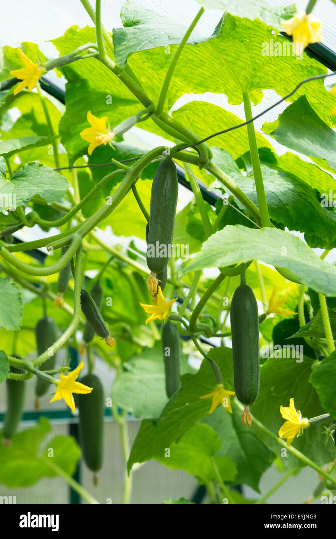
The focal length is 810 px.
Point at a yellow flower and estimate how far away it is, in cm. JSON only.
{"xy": [70, 387], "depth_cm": 83.2}
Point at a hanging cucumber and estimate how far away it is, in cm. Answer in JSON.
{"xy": [245, 347], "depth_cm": 86.5}
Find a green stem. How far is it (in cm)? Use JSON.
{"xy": [255, 163], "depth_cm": 98.5}
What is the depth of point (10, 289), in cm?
85.3
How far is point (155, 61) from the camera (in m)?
1.088
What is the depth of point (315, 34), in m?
0.736
